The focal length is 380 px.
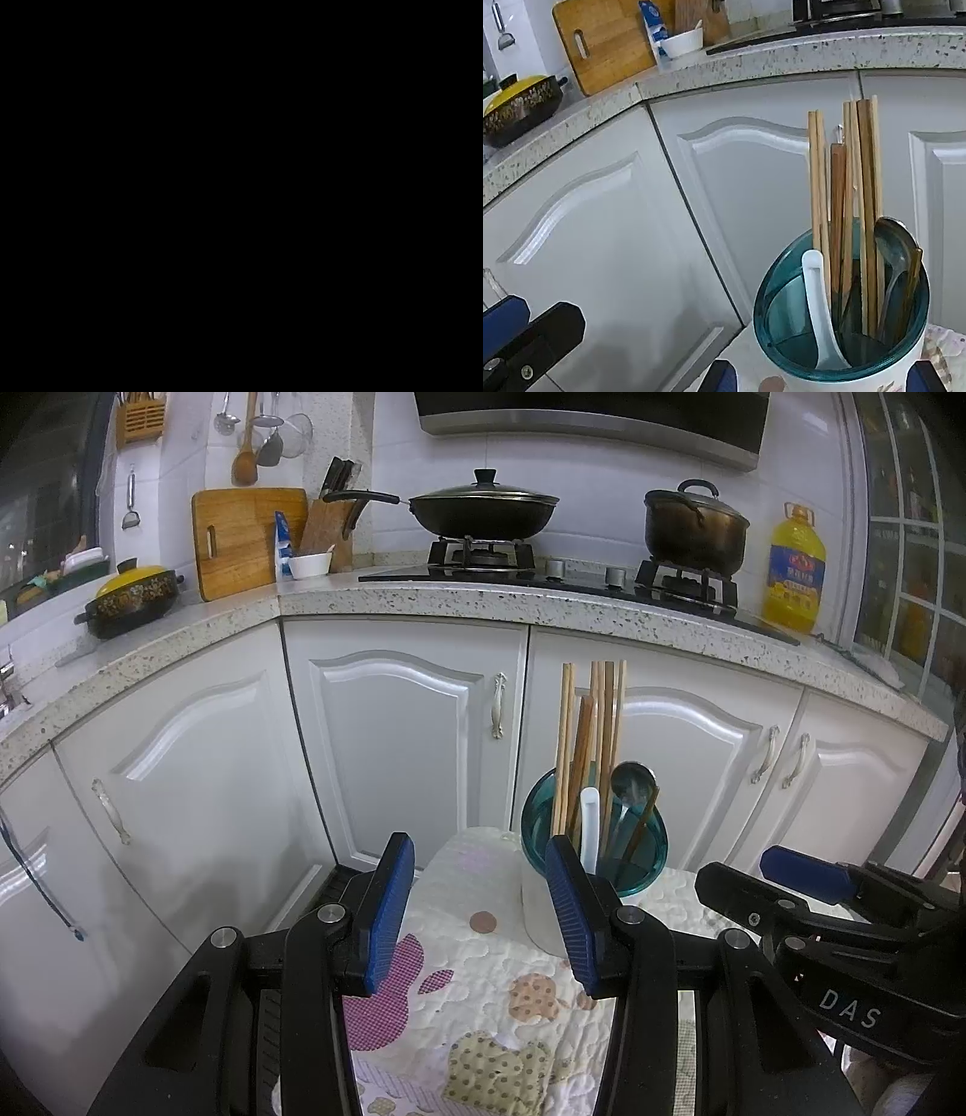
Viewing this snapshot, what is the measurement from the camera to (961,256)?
0.46m

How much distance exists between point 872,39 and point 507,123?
825 mm

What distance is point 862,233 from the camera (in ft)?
0.86

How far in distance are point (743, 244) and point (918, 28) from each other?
1.818ft

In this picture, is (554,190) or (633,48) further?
(633,48)

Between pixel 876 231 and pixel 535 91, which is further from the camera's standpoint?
pixel 535 91

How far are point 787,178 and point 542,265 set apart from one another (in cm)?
45.3

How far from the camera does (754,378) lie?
1.131ft

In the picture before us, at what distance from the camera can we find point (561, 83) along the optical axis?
100.1 centimetres

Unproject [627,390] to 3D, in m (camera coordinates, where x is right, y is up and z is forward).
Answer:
(-0.236, -0.413, 0.758)

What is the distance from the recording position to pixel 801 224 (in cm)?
65.4

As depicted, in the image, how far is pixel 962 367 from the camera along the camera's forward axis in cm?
26.2

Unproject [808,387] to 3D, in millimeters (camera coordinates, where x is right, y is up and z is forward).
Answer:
(48, -114, 205)

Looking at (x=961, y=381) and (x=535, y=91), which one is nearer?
(x=961, y=381)

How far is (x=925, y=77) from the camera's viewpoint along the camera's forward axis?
383 mm

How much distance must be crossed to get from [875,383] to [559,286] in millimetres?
608

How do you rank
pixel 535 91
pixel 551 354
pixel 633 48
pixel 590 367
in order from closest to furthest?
pixel 551 354, pixel 590 367, pixel 535 91, pixel 633 48

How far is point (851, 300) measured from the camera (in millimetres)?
276

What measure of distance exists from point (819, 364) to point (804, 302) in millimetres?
55

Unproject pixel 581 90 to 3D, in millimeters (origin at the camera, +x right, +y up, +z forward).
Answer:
(-378, 282, 927)

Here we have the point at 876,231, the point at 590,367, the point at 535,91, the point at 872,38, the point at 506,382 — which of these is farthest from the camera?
the point at 535,91

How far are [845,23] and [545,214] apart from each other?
56.6 centimetres

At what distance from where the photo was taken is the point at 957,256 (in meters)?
0.47
